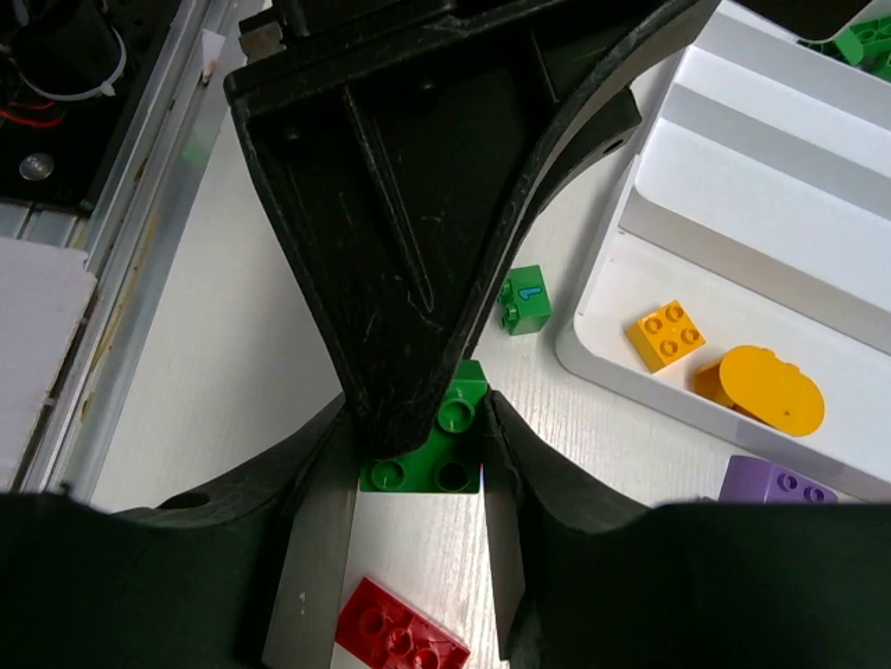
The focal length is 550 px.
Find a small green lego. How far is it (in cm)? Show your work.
Pixel: (524, 300)
Opposite edges: (519, 267), (528, 333)
Span in pixels = √((528 - 519)² + (333 - 267)²) = 67 px
Physical span ≈ 4.1 cm
Depth = focal length × physical span / span in pixels = 550 × 4.1 / 67 = 33.7 cm
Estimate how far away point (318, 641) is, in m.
0.092
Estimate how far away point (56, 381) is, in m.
0.322
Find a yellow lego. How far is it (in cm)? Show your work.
Pixel: (663, 335)
Opposite edges: (640, 353), (689, 320)
Span in pixels = √((689 - 640)² + (353 - 320)²) = 59 px
Physical span ≈ 3.6 cm
Depth = focal length × physical span / span in pixels = 550 × 3.6 / 59 = 33.6 cm
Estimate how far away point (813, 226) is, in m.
0.377
